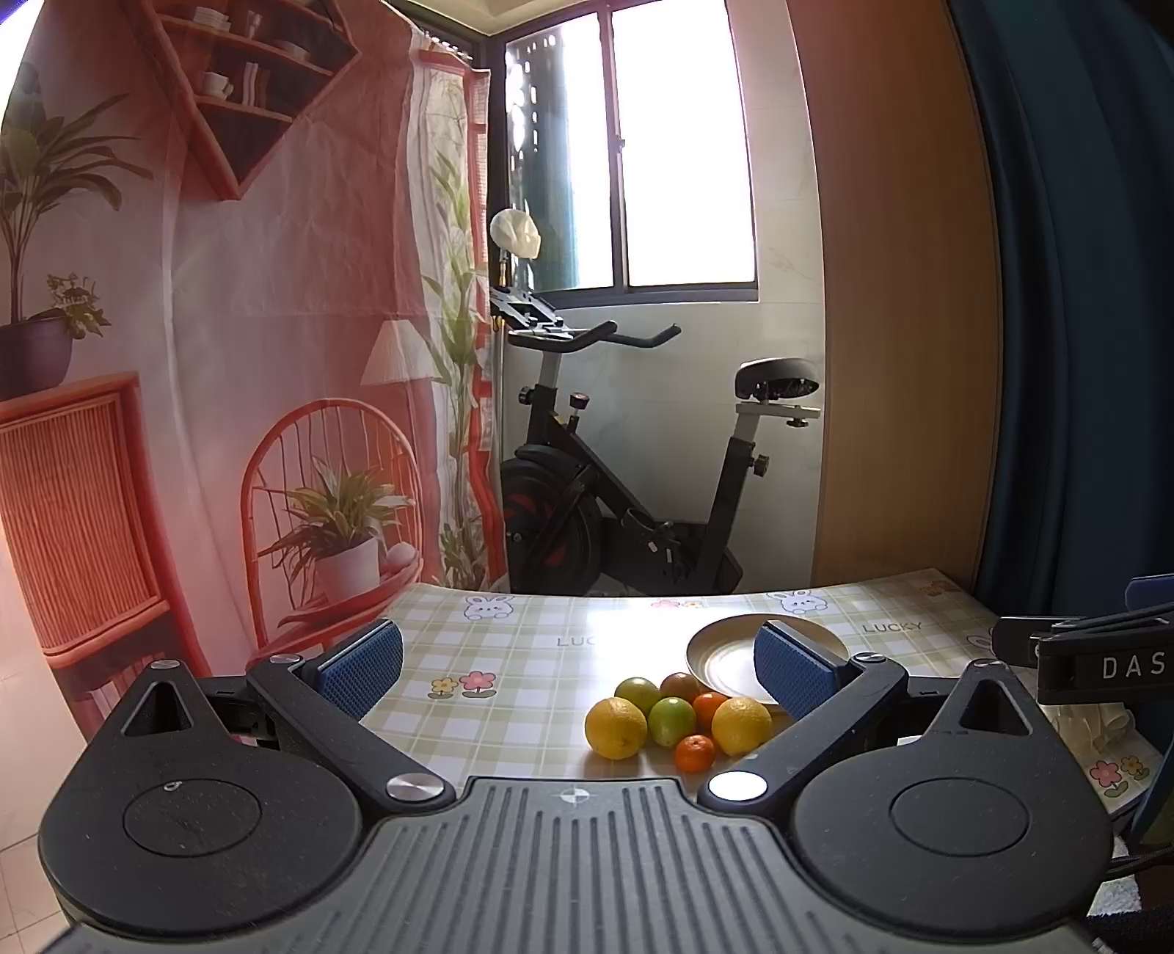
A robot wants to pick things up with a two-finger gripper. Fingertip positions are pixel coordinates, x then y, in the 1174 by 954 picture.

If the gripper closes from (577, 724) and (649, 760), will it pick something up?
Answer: Yes

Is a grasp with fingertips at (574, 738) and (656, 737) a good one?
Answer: Yes

